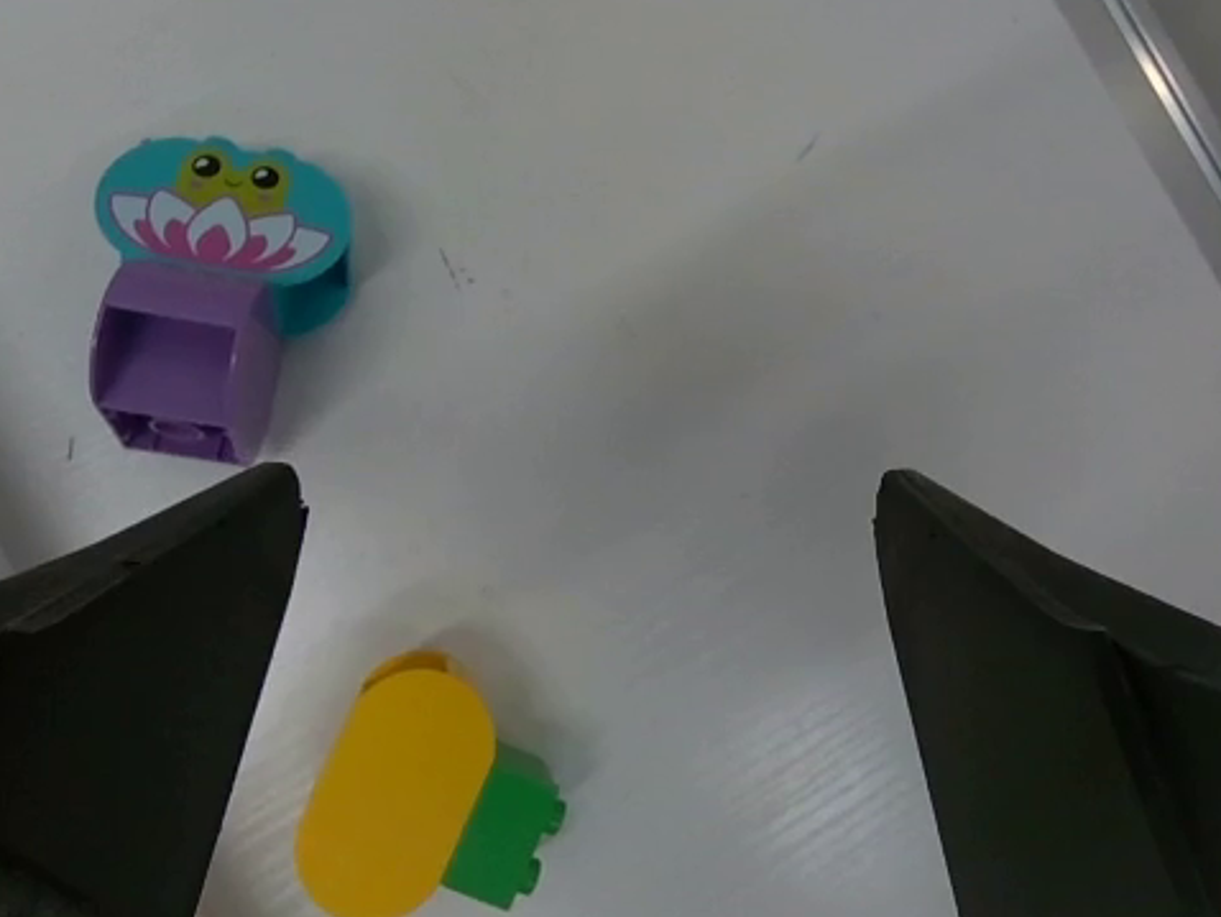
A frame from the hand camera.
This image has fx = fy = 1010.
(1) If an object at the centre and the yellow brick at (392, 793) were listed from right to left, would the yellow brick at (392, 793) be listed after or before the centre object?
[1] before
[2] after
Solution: 2
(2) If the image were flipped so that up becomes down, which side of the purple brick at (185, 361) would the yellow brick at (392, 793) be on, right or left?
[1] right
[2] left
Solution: 1
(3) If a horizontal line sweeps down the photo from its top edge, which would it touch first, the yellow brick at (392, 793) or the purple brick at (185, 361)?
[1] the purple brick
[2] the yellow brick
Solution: 1
